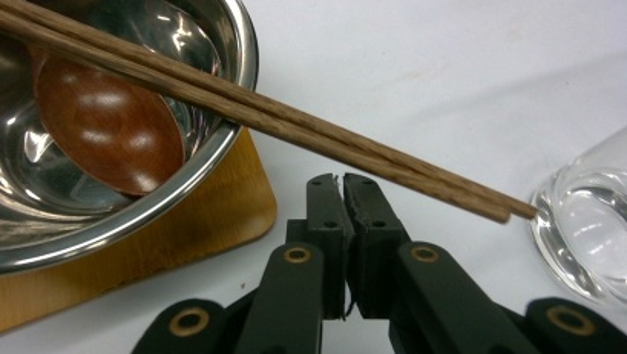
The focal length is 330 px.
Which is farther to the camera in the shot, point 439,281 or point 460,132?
point 460,132

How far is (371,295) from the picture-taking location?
0.077 metres

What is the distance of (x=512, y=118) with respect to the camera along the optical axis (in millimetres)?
179

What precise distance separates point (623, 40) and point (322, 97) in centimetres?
20.6

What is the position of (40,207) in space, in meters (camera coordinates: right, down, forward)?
(-0.101, 0.011, 0.121)

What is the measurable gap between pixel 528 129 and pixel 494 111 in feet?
0.065

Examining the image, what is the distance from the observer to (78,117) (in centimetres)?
12.5

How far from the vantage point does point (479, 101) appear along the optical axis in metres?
0.182

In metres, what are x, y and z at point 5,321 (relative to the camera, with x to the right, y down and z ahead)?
(-0.108, 0.051, 0.115)

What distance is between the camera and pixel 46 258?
81mm

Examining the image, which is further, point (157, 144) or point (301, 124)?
point (157, 144)

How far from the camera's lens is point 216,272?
0.433 ft

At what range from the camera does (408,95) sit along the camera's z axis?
0.179m

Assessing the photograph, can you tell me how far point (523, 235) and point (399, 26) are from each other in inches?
5.28

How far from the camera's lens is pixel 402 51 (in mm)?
192

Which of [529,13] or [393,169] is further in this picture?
[529,13]

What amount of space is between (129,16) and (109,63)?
7.0cm
